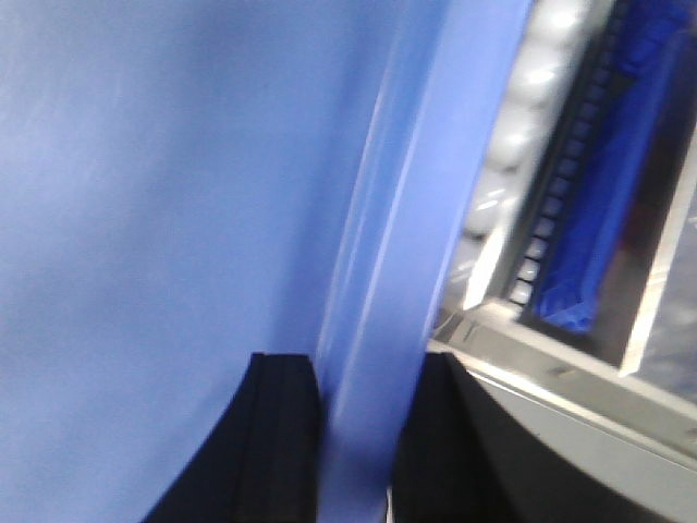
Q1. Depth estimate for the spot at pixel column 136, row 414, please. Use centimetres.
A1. I'd say 16.3 centimetres.

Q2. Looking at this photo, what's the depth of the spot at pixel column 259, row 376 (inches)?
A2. It's 4.0 inches away.

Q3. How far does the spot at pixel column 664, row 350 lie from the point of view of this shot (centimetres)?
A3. Estimated at 25.4 centimetres.

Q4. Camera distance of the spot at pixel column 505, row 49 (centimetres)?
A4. Looks like 9.5 centimetres.

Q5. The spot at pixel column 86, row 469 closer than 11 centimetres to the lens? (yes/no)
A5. No.

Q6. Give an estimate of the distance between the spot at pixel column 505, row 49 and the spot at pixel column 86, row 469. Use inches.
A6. Around 6.3 inches.

